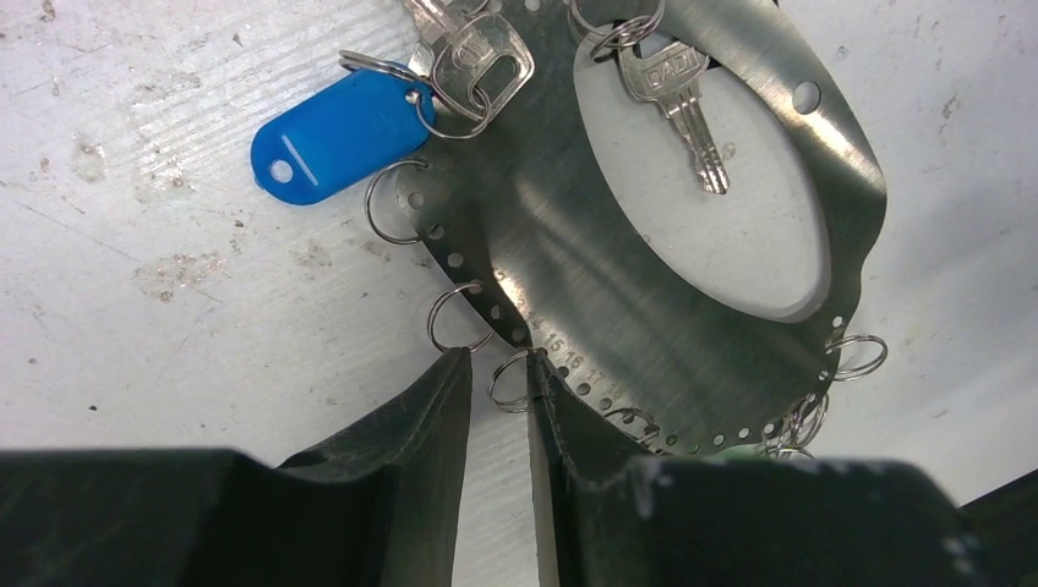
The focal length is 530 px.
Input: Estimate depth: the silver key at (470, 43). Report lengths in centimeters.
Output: approx. 13.2 cm
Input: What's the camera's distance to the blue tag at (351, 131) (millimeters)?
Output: approx. 128 mm
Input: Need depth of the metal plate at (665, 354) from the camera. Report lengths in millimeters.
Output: approx. 169 mm
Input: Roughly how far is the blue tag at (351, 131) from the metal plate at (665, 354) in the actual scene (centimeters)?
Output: approx. 11.3 cm
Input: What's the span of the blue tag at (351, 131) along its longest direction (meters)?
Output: approx. 0.048 m
